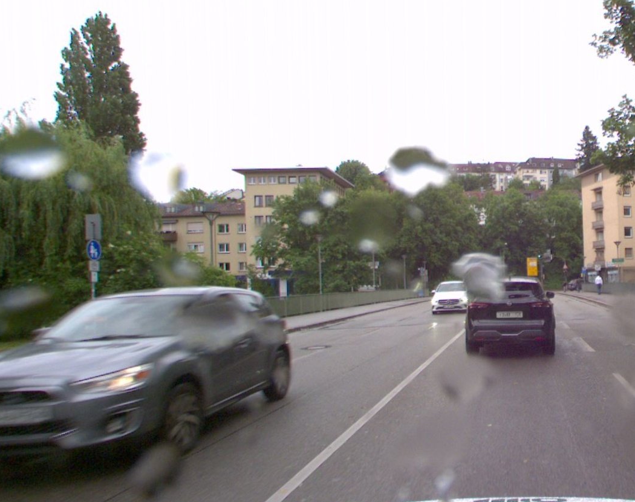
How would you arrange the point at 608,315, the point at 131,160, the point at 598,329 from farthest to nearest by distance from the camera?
the point at 131,160, the point at 608,315, the point at 598,329

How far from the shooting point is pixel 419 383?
28.4 feet

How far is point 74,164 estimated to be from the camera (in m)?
25.3

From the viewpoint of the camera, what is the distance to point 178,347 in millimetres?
6343

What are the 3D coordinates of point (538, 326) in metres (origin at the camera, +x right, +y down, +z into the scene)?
(4.07, 1.39, 10.28)

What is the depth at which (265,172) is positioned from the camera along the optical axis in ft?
285

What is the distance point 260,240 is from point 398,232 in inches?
691

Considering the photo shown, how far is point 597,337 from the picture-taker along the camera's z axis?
1359 cm

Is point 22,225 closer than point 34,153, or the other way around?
point 22,225

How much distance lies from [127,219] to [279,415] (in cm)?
1878

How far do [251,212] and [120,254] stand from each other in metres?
64.2

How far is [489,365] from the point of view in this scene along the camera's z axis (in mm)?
10118

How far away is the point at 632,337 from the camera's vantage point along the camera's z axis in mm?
13076

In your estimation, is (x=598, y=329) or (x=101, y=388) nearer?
(x=101, y=388)

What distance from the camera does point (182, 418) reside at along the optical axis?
621cm

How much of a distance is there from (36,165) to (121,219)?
282 centimetres

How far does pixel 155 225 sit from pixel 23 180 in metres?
4.53

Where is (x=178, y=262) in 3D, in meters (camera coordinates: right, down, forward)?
(-4.50, 0.44, 23.80)

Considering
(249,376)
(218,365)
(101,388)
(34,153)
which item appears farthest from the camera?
(34,153)

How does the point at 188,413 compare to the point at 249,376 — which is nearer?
the point at 188,413

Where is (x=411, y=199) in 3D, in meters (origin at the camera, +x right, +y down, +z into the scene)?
(13.13, -6.95, 80.41)

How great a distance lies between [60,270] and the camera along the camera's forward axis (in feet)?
76.2

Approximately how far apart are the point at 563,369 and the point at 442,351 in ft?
12.0
